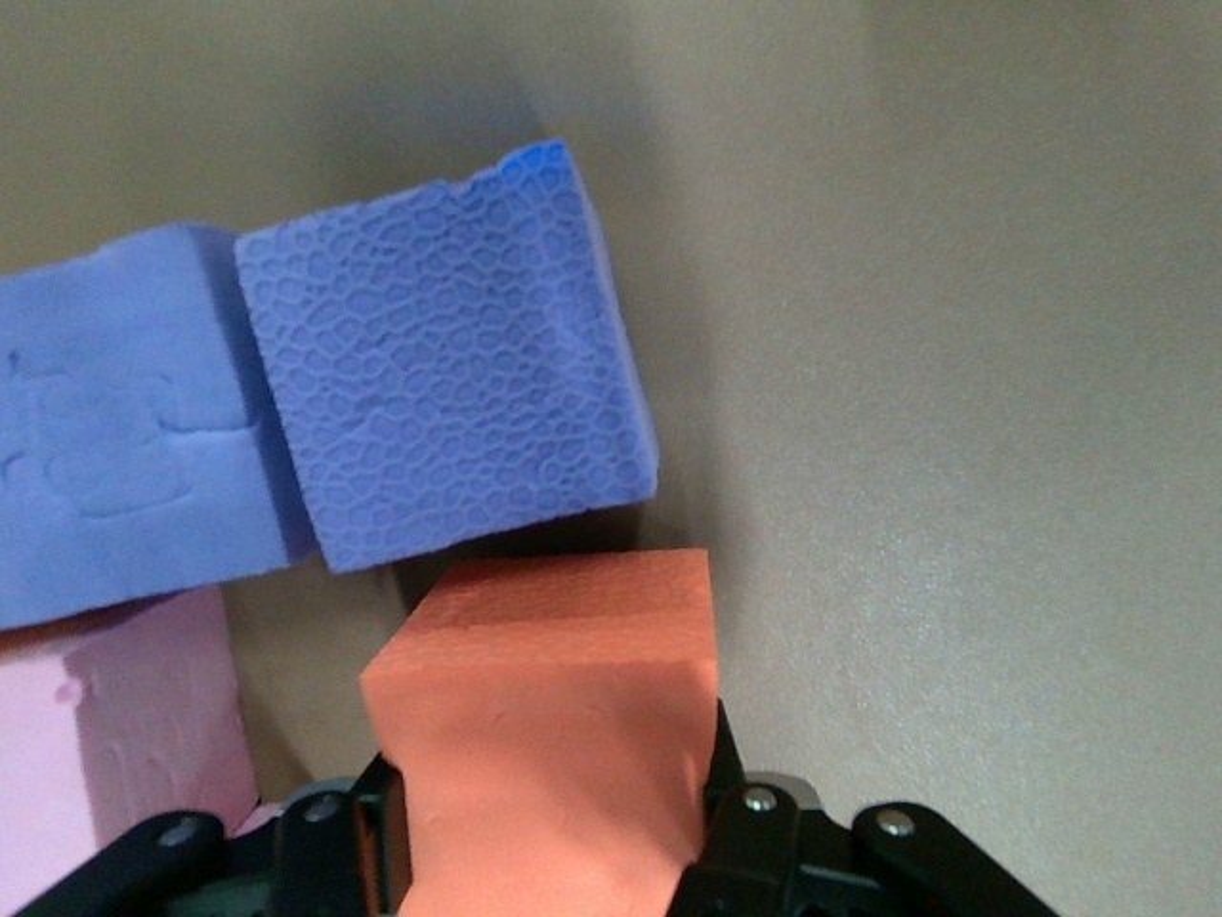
How wide must the gripper open to fit around the purple block at (440,325)? (in millimetres) -> About 58 mm
Which is closer to the camera if you compare the pink block at (121,721) and the orange block at (541,702)? -> The orange block
how far away is the pink block at (121,721) from the purple block at (440,325)
(in millimetres) -> About 108 mm
